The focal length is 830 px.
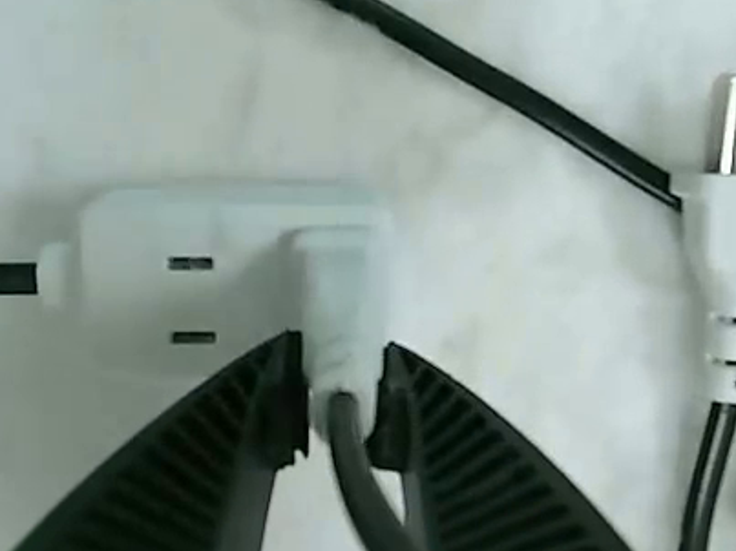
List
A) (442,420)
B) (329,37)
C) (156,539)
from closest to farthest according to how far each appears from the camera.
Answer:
(156,539) → (442,420) → (329,37)

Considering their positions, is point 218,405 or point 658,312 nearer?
point 218,405

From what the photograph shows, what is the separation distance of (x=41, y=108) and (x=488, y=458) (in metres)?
0.094

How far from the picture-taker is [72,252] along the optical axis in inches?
5.40

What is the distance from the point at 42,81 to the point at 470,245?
78 millimetres

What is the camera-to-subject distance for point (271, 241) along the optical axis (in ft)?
0.443

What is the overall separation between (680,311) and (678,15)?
0.050 metres

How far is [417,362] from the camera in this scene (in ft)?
0.417

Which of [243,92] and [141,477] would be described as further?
[243,92]

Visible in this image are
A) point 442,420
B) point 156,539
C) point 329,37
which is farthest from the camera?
point 329,37

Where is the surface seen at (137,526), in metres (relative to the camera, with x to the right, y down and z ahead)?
(-0.025, 0.028, 0.092)

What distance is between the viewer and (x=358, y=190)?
140 millimetres

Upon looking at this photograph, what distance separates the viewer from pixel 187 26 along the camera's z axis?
5.45 inches

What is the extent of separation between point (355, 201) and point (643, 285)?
5.2 cm

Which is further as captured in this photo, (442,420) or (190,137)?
(190,137)

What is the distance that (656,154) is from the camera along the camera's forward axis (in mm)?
141

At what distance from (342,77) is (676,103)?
5.6cm

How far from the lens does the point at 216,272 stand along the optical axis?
0.135m

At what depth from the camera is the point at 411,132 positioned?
141mm

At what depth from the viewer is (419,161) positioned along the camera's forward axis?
141mm

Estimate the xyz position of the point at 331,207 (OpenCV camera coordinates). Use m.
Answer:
(-0.006, -0.011, 0.135)

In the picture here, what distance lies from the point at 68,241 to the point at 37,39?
1.36 inches

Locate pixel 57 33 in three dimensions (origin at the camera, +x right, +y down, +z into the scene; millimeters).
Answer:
(-52, -41, 139)
